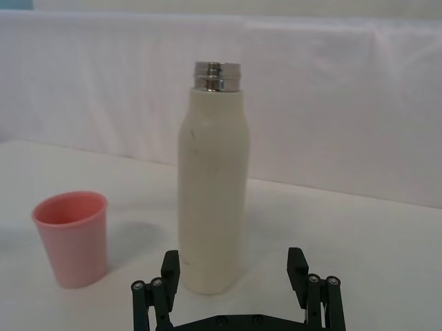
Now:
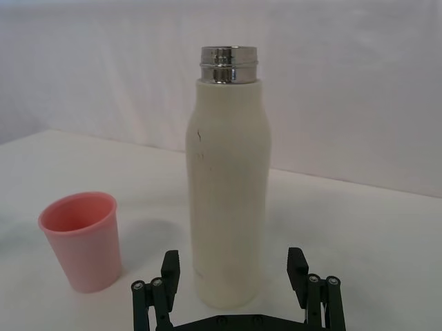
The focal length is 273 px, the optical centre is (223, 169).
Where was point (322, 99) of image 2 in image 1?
[288, 114]
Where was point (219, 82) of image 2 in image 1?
[209, 90]
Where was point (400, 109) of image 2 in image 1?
[354, 124]
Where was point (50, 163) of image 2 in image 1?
[23, 172]
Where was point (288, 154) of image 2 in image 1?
[259, 163]
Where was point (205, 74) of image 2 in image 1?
[198, 83]
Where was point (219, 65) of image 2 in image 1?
[210, 76]
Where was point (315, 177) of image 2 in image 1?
[283, 184]
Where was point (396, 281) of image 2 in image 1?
[354, 266]
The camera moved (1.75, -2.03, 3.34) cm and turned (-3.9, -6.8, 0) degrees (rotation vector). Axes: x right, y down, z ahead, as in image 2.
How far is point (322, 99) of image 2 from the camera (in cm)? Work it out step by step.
Same point in image 1: (288, 114)
Lens distortion: small
Corrected for the turn = (288, 114) rotated by (3.9, 6.8, 0) degrees = (325, 92)
Parallax in y = 92 - 99 = -7 px, too small to triangulate
Depth by eye ~ 43.2 cm
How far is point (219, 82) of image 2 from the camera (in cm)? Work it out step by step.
Same point in image 1: (209, 90)
Lens distortion: small
Corrected for the turn = (209, 90) rotated by (3.9, 6.8, 0) degrees = (242, 69)
Parallax in x = 242 - 219 = 23 px
Pixels from centre = 242 - 223 = 19 px
Depth = (focal length * move right - pixels from centre * move ahead) / parallax = (273 * 1.75 - 19 * 3.34) / 23 = (477.75 - 63.46) / 23 = 414.29 / 23 = 18.0 cm
